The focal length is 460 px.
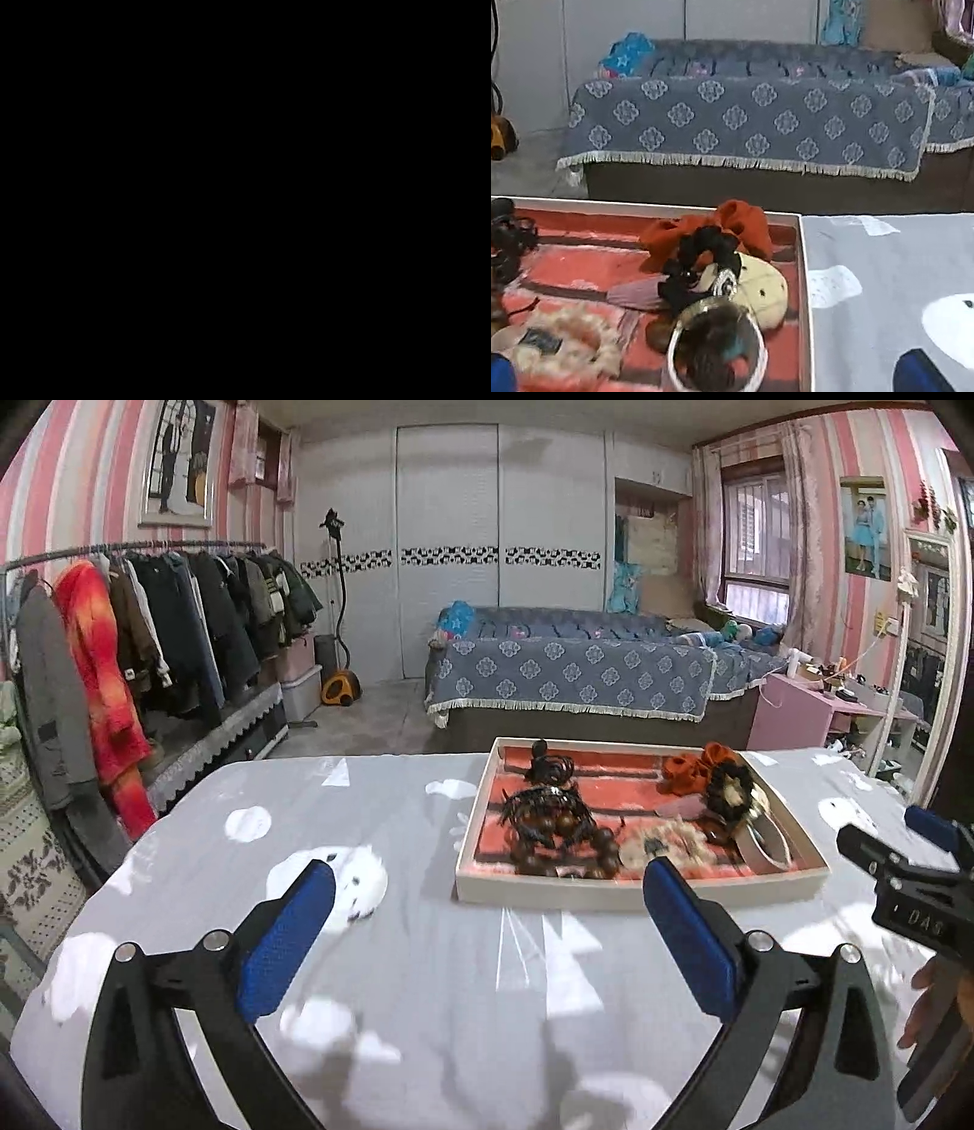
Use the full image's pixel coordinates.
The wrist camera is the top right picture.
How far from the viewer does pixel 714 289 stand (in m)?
0.28

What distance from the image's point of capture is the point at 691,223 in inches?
14.86

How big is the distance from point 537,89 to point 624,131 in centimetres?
222.8

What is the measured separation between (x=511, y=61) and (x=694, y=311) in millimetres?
3541

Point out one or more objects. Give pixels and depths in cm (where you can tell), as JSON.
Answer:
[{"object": "pale beaded ring", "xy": [571, 343]}, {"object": "orange scrunchie", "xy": [742, 221], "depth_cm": 34.8}]

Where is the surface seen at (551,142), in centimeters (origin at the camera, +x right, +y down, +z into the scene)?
(-132.2, -40.2, 317.7)

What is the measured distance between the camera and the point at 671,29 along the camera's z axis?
3.28m

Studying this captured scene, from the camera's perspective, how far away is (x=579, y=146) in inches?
57.57

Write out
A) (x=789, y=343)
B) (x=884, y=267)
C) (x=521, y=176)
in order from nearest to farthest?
(x=789, y=343) → (x=884, y=267) → (x=521, y=176)

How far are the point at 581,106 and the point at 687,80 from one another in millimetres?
360

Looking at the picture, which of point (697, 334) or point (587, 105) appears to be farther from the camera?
point (587, 105)

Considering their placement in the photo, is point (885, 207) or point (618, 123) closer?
point (618, 123)

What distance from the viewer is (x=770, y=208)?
66.93 inches

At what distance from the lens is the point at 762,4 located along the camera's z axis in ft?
10.78

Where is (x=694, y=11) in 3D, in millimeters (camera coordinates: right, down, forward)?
(-269, -1393, 3250)

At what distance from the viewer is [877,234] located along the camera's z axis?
0.44 meters

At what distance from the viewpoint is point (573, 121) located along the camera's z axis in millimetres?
1447

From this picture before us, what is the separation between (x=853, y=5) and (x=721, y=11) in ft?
3.44
